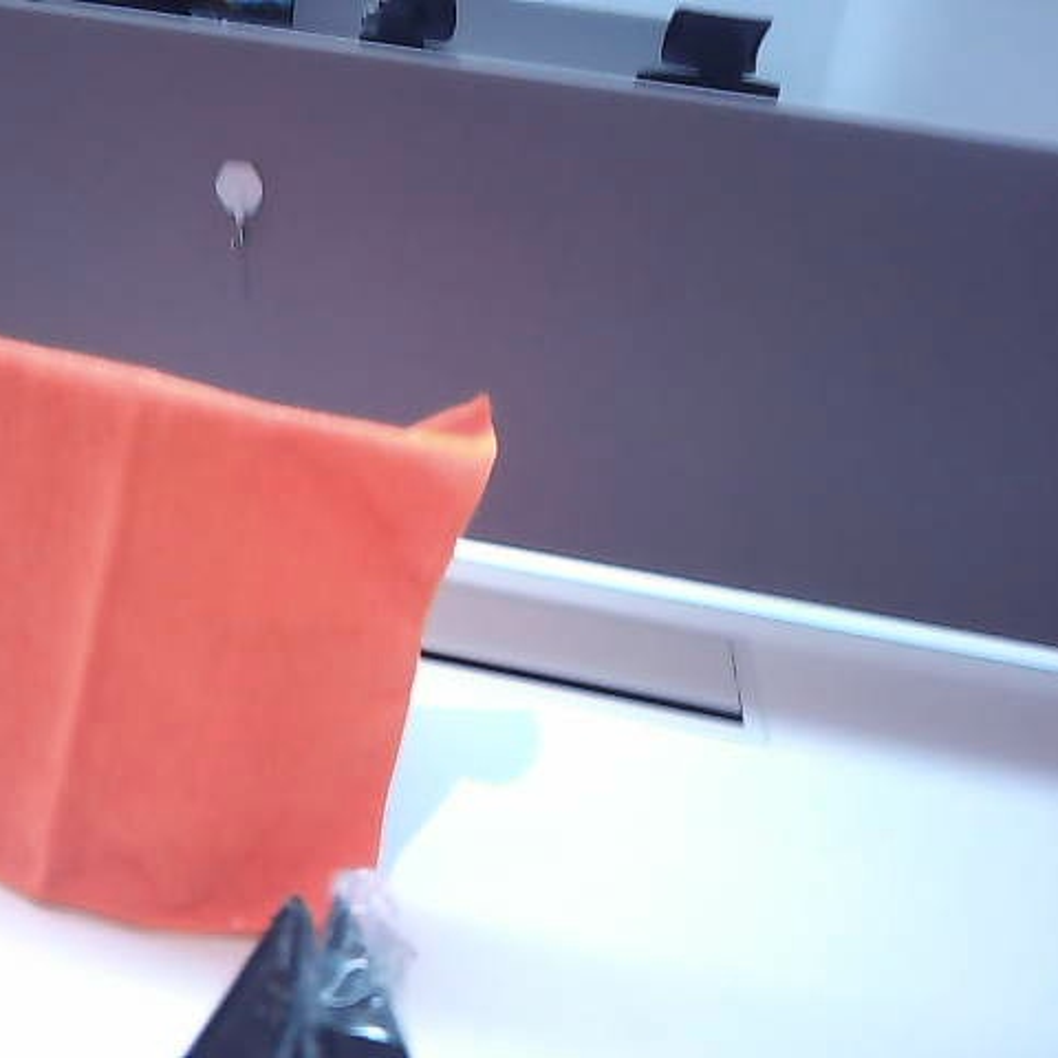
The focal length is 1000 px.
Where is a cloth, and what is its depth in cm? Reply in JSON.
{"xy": [120, 629], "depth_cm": 43.1}
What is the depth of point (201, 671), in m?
0.43
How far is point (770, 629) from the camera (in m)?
0.72
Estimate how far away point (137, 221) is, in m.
0.67
